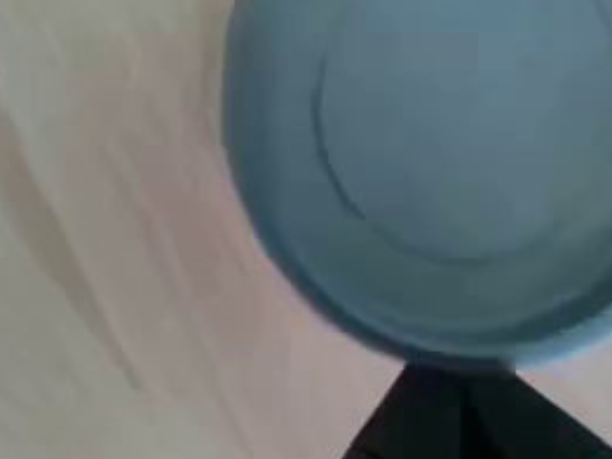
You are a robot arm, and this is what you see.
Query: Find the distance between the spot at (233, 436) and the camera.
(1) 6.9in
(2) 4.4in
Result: 1
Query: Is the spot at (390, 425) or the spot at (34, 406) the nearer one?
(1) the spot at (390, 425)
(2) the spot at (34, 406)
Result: 1
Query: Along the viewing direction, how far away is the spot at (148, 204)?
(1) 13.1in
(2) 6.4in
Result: 2
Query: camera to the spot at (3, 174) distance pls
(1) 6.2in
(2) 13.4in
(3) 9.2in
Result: 1
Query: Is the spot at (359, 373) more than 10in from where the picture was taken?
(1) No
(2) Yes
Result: 1
